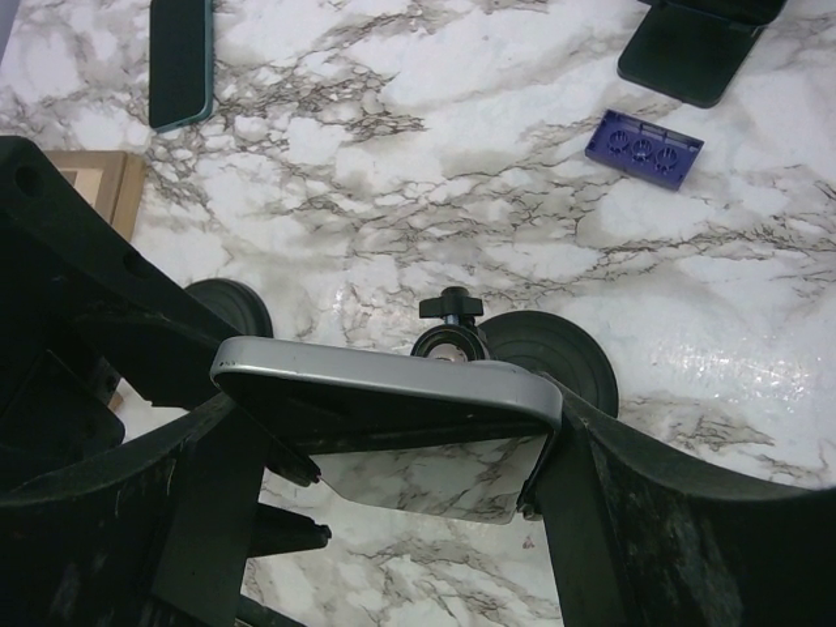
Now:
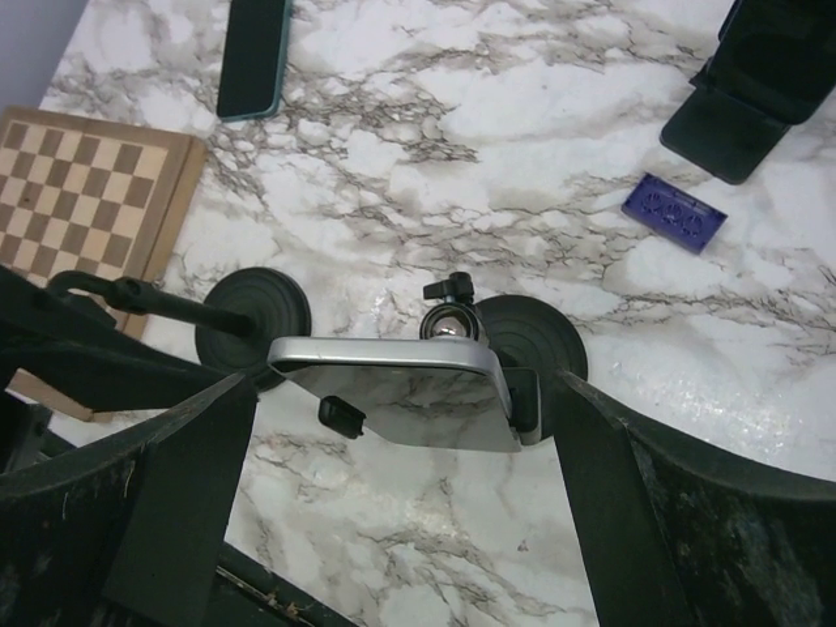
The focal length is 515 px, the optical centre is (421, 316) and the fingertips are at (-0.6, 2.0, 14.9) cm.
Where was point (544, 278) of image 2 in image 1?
[512, 244]
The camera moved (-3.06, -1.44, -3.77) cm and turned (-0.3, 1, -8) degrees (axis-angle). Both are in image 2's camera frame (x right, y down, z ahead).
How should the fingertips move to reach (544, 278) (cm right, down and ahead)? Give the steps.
Same point in image 1: (512, 244)
Lens distortion: small
Corrected for the turn = (512, 244) rotated by (0.3, -1, 8) degrees = (512, 254)
Parallax in x = 512 - 544 = -32 px
Pixels from centre = 512 - 421 = 91 px
Depth = (focal length * move right - pixels from centre * move ahead) / parallax = (515 * (-3.06) - 91 * (-3.77)) / (-32) = (-1575.9 - (-343.07)) / (-32) = -1232.83 / (-32) = 38.5 cm
Right of the camera = (x - centre x) * depth / focal length = (544 - 421) * 38.5 / 515 = 9.2 cm
Down from the camera = (y - centre y) * depth / focal length = (278 - 316) * 38.5 / 515 = -2.8 cm
From the fingertips = (right, down, depth) - fingertips = (9.2, -2.8, 38.5) - (-0.6, 2.0, 14.9) = (9.8, -4.8, 23.6) cm
Between the fingers? no
